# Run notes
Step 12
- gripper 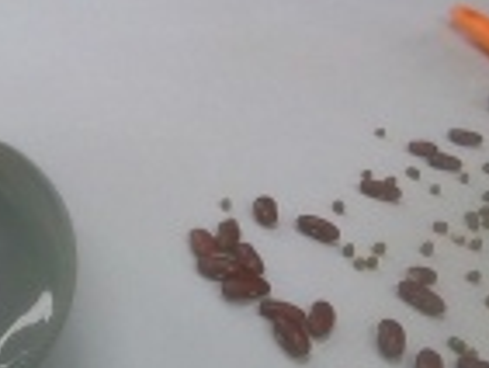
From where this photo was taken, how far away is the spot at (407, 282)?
27.8 centimeters
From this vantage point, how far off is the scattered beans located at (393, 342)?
25.0 centimeters
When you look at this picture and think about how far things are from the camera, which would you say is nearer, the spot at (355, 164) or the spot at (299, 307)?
the spot at (299, 307)
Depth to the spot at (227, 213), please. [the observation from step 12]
29.4 centimeters
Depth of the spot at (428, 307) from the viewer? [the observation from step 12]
27.2 centimeters
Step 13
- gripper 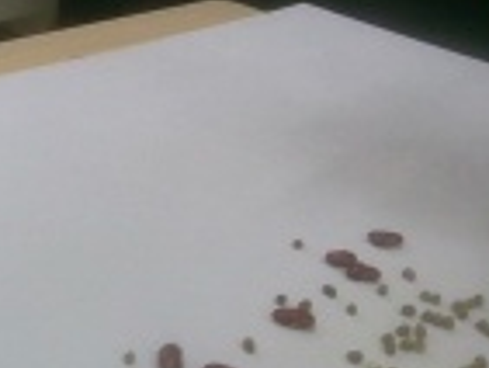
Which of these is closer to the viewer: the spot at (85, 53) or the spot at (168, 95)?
the spot at (168, 95)
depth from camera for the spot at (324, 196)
41.6 centimeters
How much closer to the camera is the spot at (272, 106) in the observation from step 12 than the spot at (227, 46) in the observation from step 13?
21.4 centimeters
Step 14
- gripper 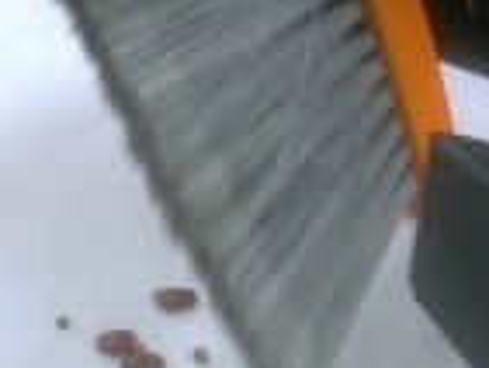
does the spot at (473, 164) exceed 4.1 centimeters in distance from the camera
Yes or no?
yes
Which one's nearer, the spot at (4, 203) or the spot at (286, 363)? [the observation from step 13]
the spot at (286, 363)
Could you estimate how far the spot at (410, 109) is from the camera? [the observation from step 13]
54.1 centimeters
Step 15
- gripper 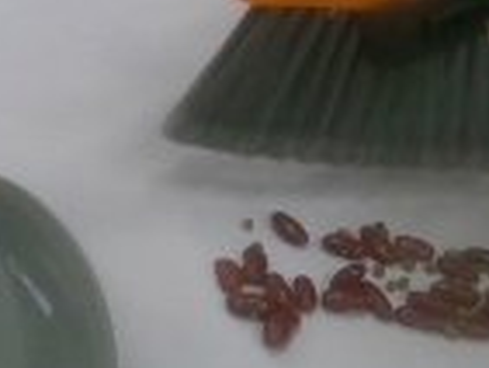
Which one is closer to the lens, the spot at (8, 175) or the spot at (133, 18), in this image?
the spot at (8, 175)
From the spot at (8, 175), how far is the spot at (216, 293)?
9.0 centimeters
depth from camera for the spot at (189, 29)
39.6 centimeters
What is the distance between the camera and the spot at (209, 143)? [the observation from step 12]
33.4 centimeters
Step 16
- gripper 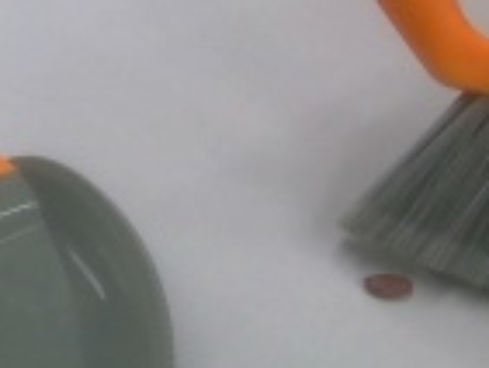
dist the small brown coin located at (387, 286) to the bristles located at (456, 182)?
4.8 centimeters
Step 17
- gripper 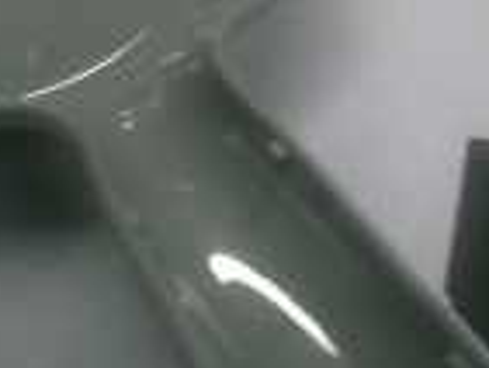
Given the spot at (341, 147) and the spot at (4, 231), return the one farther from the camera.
the spot at (341, 147)
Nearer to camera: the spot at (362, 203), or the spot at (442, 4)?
the spot at (362, 203)
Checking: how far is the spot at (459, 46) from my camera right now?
17.4 centimeters
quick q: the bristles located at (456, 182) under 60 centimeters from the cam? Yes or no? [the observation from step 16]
yes
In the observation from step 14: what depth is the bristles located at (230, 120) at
14.3 centimeters
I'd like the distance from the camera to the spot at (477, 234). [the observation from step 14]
9.4 centimeters
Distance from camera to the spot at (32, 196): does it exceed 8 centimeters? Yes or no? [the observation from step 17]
yes
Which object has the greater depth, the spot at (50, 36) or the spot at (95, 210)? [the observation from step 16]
the spot at (50, 36)
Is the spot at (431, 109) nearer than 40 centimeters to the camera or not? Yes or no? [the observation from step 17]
yes
